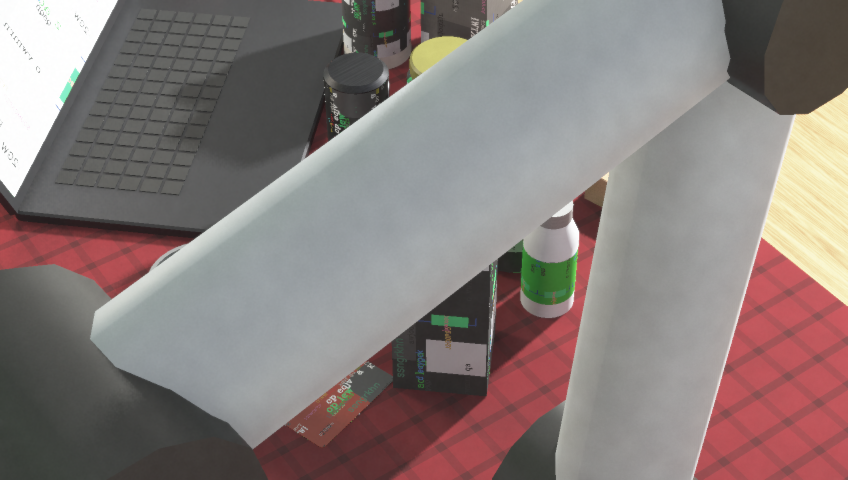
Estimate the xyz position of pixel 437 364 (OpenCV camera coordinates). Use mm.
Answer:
(10, 93, 1104)

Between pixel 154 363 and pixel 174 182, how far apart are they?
0.749 meters

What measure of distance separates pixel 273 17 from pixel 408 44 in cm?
14.3

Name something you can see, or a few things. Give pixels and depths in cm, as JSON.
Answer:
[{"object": "laptop", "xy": [156, 107], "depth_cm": 136.1}]

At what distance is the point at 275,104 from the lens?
53.65 inches

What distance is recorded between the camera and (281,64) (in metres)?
1.406

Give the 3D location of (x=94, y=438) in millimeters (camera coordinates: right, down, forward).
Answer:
(-115, 69, 518)

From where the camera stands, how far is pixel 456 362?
1.100m

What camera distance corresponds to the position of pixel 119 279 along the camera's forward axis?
3.994 ft

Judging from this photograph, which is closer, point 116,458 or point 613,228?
point 116,458

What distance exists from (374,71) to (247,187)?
0.167m

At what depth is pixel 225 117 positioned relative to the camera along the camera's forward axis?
53.13 inches

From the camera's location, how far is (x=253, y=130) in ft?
4.382

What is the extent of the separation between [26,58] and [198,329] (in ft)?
2.720

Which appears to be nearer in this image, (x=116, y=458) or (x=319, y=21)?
(x=116, y=458)

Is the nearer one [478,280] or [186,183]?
[478,280]

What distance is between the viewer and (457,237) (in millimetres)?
585

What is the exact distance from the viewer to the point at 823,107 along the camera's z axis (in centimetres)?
260.8
